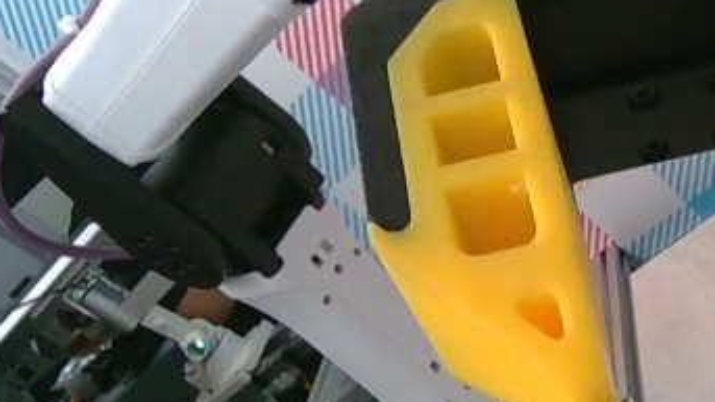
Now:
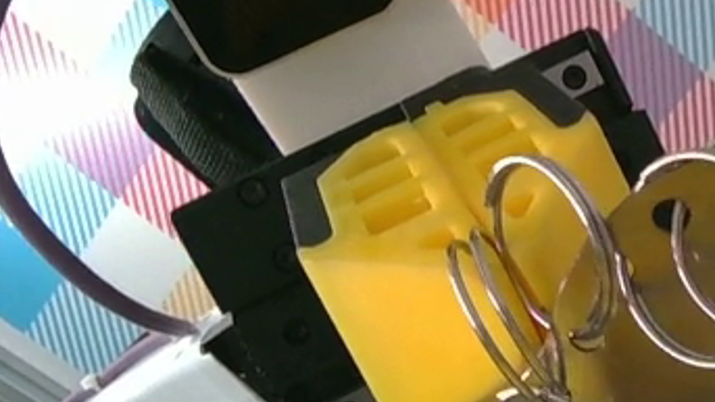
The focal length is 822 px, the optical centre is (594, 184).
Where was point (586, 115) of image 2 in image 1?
out of view
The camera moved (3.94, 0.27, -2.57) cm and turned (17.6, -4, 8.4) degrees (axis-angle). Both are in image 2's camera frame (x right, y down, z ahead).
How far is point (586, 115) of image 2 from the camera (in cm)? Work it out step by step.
In image 1: out of view, so can't triangulate
Estimated depth ≈ 13.3 cm
